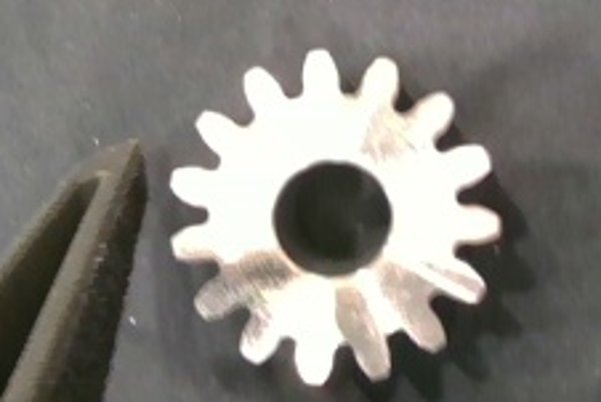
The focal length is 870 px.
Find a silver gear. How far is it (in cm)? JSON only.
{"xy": [323, 299], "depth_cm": 11.6}
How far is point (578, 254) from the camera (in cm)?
13.2
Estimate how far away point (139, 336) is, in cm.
13.7
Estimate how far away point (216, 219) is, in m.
0.116
